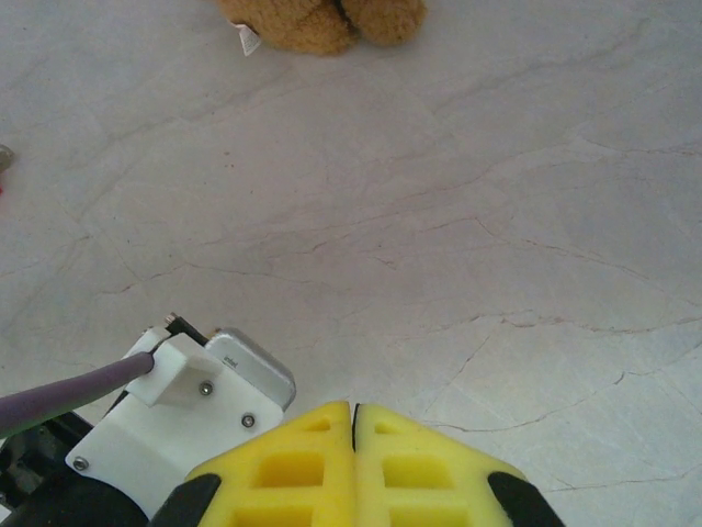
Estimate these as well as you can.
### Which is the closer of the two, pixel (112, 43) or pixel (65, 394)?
pixel (65, 394)

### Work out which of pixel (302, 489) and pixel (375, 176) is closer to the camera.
pixel (302, 489)

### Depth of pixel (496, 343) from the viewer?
26.9 centimetres

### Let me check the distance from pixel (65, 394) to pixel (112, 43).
36.5 centimetres

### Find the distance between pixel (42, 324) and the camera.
30.4 centimetres

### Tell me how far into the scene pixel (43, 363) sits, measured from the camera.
29.6 centimetres

